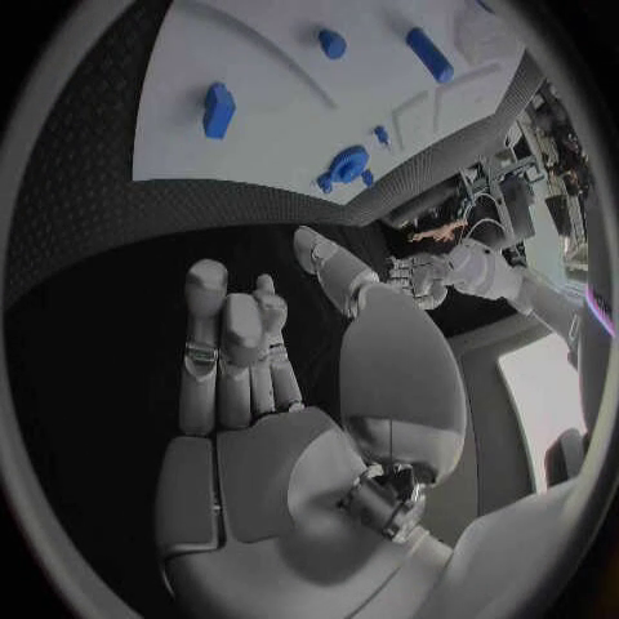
(1) How far away from the viewer does the point at 272,217 sit? Use mm. Number only.
Solution: 296
(2) Camera distance of the point at 382,201? Use mm. Number only.
Solution: 506
(3) Camera-to-point at 311,205 range? Use mm. Number only.
Solution: 327
(4) what is distance of the point at 188,139 to the camera
Use mm. Number only.
Solution: 89
(5) Give me the depth of the point at 364,163. Use mm. Number only.
Solution: 208
(6) Tell me how far into the scene the point at 421,271 sits, measured from the camera. Use mm. Number only.
Solution: 323
